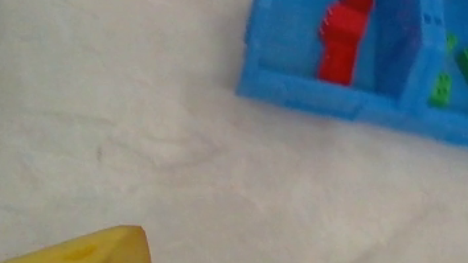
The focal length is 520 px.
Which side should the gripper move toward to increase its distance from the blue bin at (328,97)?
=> Left
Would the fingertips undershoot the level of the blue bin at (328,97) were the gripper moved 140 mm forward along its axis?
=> Yes
